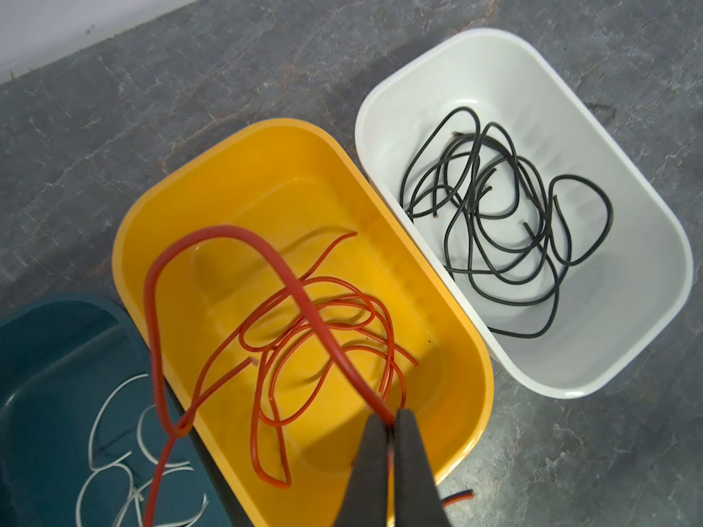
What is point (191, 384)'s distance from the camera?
7.91 inches

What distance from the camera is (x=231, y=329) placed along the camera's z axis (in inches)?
10.22

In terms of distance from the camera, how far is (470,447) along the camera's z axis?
17.9 centimetres

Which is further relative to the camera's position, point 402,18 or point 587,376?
point 402,18

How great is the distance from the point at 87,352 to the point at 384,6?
1.292 ft

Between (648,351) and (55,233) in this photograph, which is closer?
(648,351)

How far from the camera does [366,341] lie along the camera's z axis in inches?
9.98

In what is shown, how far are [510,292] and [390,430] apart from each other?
0.213 metres

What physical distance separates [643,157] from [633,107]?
2.03 inches

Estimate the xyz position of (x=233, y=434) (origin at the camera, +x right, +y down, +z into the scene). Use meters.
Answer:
(-0.072, 0.100, 0.204)

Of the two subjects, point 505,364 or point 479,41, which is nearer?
point 505,364

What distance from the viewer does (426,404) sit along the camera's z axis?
0.784 ft

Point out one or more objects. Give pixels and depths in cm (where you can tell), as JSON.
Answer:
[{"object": "yellow bin", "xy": [249, 176], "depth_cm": 25.1}, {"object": "teal bin", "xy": [35, 366], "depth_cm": 25.4}, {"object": "white cables", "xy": [91, 442]}, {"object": "black cables", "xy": [486, 209]}, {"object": "held cable", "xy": [224, 229]}]

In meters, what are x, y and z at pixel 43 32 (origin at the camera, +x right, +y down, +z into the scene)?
(-0.288, -0.204, 0.320)

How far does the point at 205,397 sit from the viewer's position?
20.4 centimetres

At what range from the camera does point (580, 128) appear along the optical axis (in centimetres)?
21.8

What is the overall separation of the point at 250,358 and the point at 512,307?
219 millimetres

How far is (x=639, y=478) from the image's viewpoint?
0.749ft
